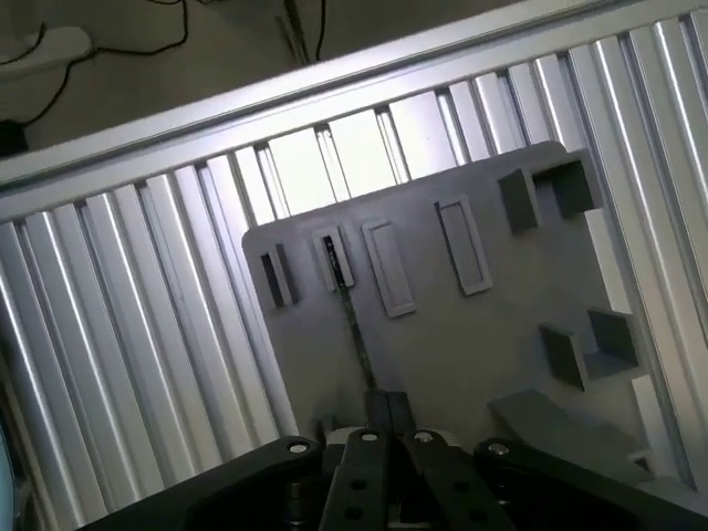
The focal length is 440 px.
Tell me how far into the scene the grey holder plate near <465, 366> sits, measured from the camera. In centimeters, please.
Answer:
26.7cm
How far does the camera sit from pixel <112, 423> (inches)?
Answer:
10.8in
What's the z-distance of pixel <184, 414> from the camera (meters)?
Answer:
0.275m
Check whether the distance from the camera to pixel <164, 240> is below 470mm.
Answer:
yes
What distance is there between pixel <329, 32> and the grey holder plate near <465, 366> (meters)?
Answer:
1.075m
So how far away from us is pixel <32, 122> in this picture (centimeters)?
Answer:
113.5cm
